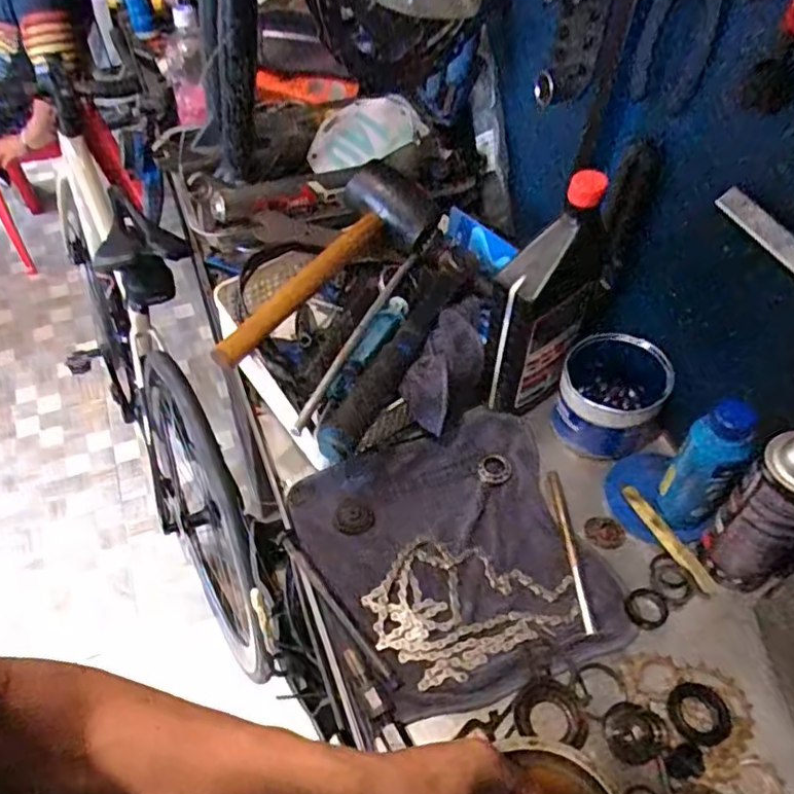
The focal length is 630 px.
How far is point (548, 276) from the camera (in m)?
0.597
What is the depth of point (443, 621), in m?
0.586
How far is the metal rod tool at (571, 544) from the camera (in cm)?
61.7
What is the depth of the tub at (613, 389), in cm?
66.1
